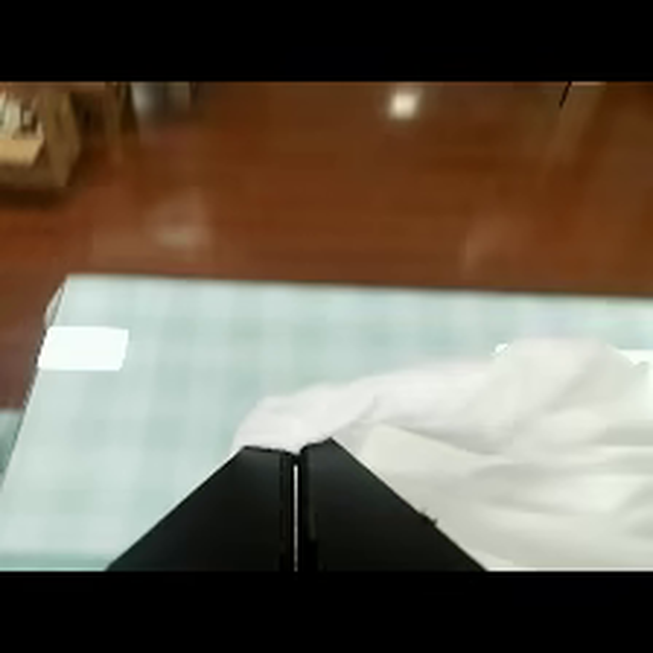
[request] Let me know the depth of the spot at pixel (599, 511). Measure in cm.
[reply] Approximately 69.6 centimeters
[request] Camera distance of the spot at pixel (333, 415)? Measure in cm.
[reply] Approximately 75.9 centimeters
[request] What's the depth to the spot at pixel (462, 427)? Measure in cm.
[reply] Approximately 75.4 centimeters
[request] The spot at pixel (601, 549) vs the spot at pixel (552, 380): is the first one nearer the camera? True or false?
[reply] True
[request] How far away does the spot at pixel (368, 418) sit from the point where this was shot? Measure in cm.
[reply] Approximately 75.9 centimeters
